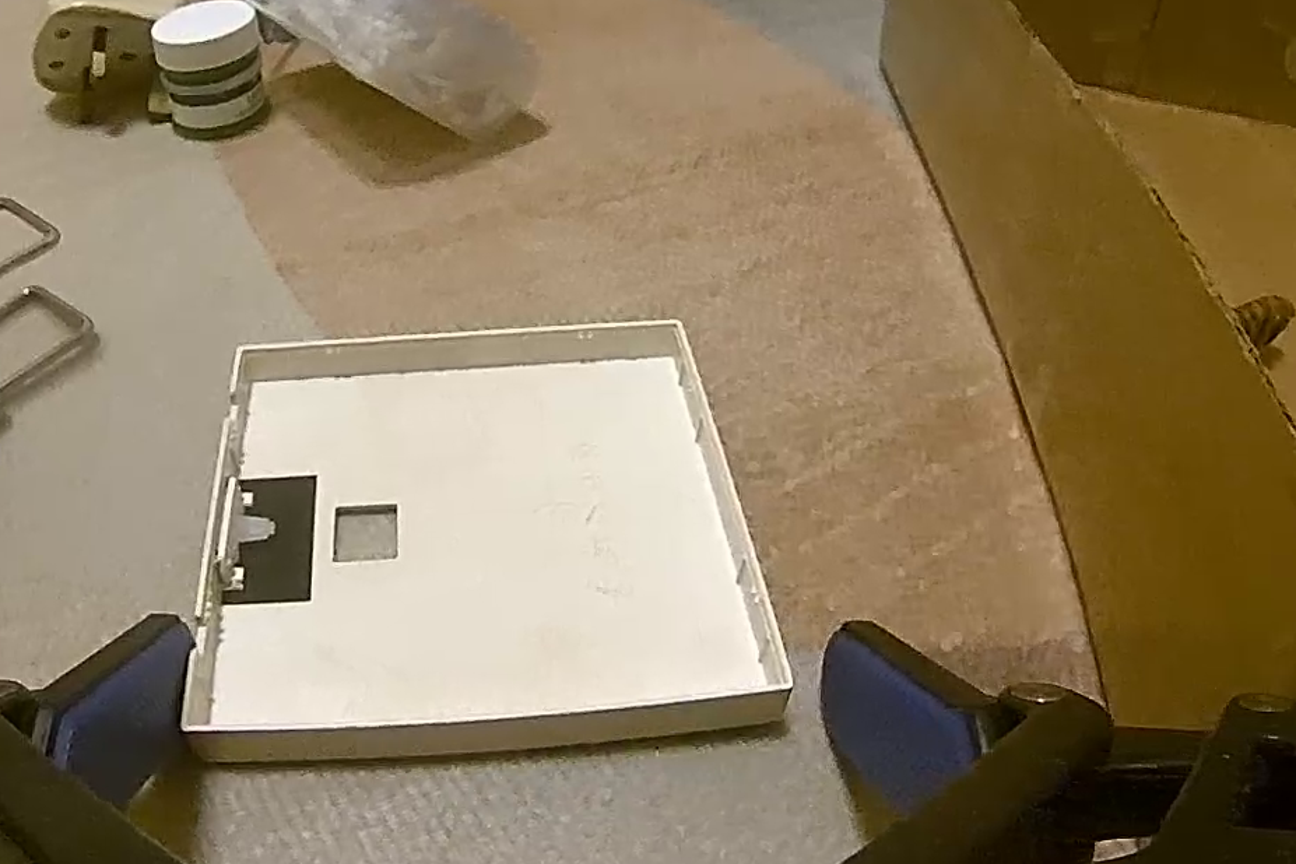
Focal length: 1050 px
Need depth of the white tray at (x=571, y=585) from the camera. Around 14.8 cm
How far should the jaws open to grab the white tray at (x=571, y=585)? Around 8.6 cm
